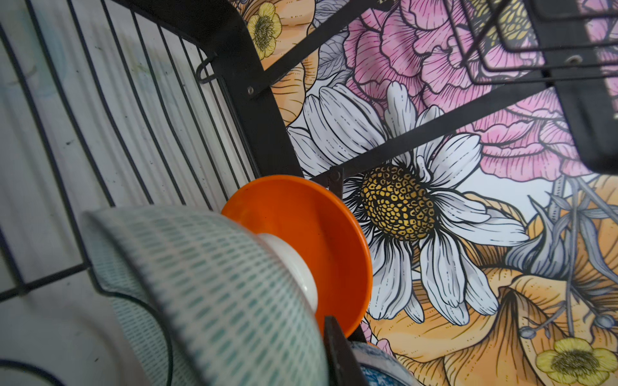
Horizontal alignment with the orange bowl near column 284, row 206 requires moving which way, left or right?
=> Left
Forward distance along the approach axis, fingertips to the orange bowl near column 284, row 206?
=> Around 69 mm
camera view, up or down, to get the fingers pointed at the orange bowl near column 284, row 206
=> Up
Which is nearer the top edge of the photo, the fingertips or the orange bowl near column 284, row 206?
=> The orange bowl near column 284, row 206
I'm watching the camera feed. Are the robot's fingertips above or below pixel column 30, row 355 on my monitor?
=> Above
